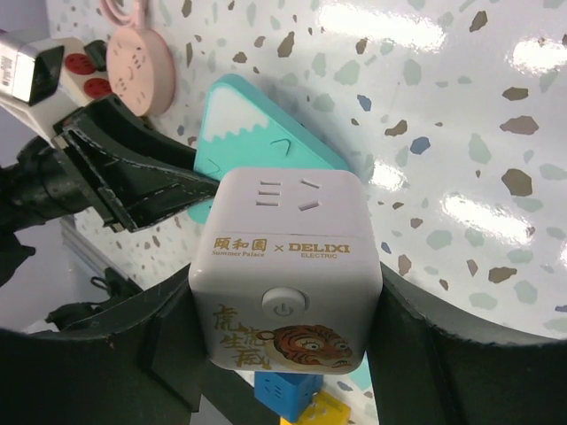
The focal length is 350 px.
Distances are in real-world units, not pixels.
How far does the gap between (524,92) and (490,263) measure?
12.2 centimetres

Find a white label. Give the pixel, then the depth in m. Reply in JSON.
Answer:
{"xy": [19, 74], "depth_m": 0.237}

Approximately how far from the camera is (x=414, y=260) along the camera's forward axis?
0.980 feet

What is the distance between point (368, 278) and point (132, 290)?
647mm

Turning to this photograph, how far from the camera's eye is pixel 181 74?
404 millimetres

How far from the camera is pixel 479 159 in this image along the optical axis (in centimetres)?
24.5

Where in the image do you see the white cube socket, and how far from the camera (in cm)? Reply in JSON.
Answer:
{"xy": [285, 266], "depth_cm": 9.5}

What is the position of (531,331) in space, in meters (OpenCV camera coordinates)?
(0.180, 0.085, 0.258)

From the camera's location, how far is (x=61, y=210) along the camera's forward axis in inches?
11.85

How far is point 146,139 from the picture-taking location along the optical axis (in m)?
0.314

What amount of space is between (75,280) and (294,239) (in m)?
0.905

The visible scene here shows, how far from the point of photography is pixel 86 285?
80.4 centimetres

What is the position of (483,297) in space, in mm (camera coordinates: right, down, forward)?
(152, 62, 272)

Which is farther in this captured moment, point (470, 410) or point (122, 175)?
point (122, 175)

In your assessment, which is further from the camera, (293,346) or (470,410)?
(293,346)

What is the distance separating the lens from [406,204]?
0.288 metres

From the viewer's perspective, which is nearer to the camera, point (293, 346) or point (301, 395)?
point (293, 346)

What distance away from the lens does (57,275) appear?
2.685 feet

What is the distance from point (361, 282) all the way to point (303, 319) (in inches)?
0.83

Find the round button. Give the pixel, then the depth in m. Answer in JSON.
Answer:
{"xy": [281, 306], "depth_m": 0.099}
